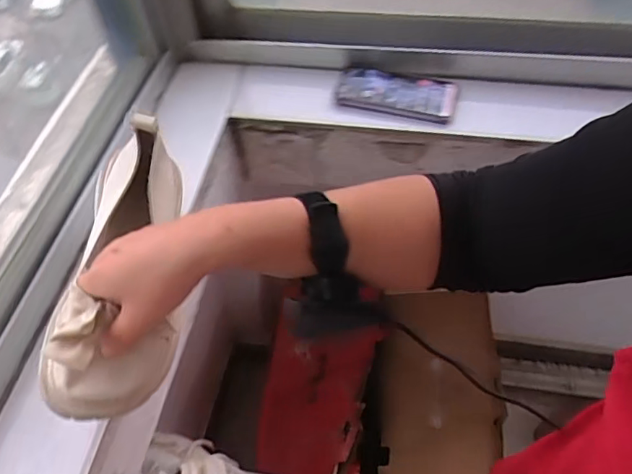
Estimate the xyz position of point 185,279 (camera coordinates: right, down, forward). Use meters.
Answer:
(-0.092, 0.030, 0.375)

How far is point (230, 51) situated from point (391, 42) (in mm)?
232

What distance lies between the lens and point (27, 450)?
47.0 cm

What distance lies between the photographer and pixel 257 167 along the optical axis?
818mm

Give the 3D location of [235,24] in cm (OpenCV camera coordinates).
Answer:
(-11.5, -30.0, 75.3)

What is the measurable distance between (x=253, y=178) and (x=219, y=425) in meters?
0.856

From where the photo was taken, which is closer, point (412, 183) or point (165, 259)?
point (165, 259)

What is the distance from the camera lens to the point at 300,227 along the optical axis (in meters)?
0.382

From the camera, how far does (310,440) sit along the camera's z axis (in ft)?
3.274

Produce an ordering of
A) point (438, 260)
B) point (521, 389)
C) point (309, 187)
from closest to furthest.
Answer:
point (438, 260), point (309, 187), point (521, 389)

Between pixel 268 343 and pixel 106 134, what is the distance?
2.946ft

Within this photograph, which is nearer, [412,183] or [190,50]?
[412,183]

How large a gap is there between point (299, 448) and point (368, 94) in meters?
0.662

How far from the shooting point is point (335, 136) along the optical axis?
71.6 centimetres

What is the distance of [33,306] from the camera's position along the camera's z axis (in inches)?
20.50

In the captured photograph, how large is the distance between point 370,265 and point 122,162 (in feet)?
0.823

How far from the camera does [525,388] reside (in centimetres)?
140.4

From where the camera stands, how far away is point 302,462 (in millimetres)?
976

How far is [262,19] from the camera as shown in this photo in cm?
75.2

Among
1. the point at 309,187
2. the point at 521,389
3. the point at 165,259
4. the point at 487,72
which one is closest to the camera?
the point at 165,259

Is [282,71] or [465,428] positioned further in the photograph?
[465,428]

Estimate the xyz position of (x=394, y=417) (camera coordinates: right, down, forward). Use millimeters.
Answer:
(163, 373, 1101)

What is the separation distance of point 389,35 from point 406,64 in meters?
0.047
